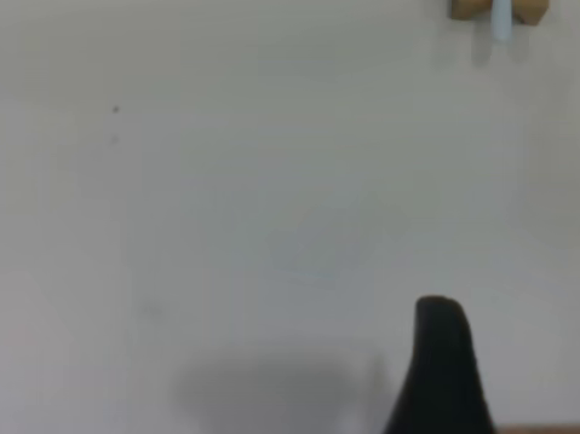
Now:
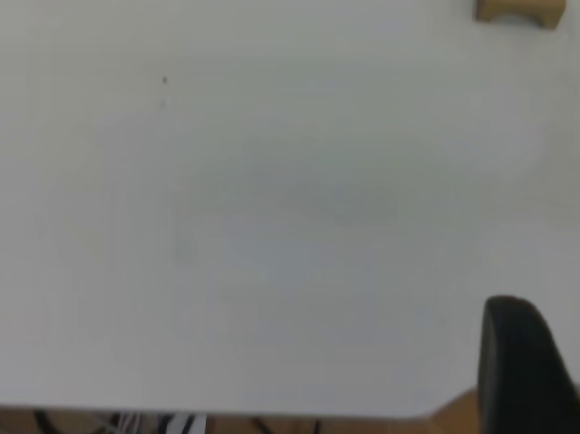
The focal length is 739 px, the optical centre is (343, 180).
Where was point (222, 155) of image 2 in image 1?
[181, 197]
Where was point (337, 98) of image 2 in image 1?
[301, 122]
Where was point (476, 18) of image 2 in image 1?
[451, 17]
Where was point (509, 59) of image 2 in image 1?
[488, 64]
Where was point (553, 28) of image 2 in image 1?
[536, 24]
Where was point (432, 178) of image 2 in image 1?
[409, 209]
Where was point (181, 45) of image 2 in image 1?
[125, 68]
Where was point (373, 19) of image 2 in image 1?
[337, 24]
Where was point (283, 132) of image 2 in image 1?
[246, 166]
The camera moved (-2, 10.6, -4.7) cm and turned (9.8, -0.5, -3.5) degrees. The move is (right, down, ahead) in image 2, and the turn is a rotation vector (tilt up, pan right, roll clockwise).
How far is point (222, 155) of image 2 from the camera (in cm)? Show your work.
In image 1: (181, 197)
Lens distortion: small
With the camera's turn undone = (181, 197) rotated by (-9.8, 0.5, 3.5) degrees = (180, 315)
Shift in y = 315 - 155 = 160 px
Pixels from centre = 315 - 180 = 135 px
Depth = (focal length · move down - pixels from centre · move ahead) / shift = (739 · 10.6 - 135 · (-4.7)) / 160 = (7833.4 - (-634.5)) / 160 = 8467.9 / 160 = 52.9 cm
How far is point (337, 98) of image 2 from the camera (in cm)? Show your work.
In image 1: (301, 122)
Lens distortion: small
With the camera's turn undone = (301, 122) rotated by (-9.8, 0.5, 3.5) degrees = (307, 246)
Shift in y = 246 - 98 = 148 px
Pixels from centre = 246 - 180 = 66 px
Depth = (focal length · move down - pixels from centre · move ahead) / shift = (739 · 10.6 - 66 · (-4.7)) / 148 = (7833.4 - (-310.2)) / 148 = 8143.6 / 148 = 55.0 cm
